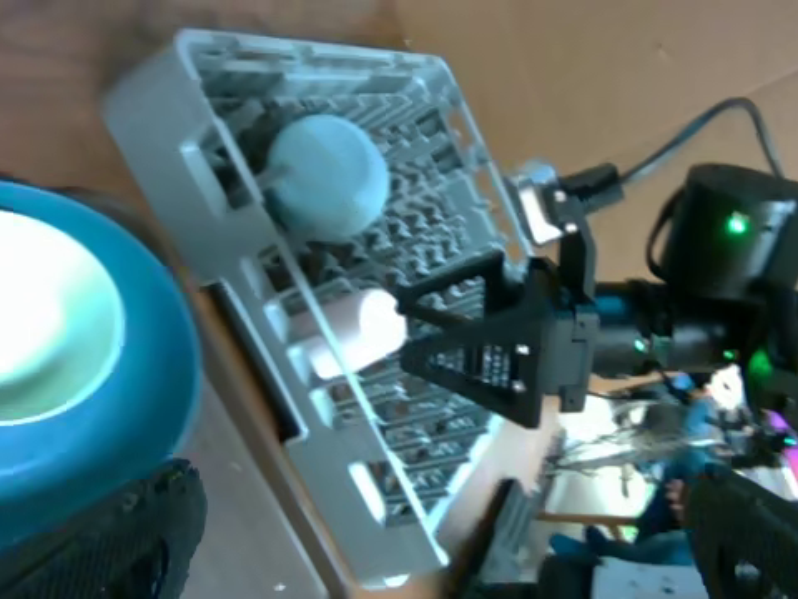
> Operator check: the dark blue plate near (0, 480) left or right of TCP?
left
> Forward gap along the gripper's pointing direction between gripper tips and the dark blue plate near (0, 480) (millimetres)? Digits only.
152
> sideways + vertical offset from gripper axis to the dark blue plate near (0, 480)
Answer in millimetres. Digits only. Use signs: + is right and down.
-246, 149
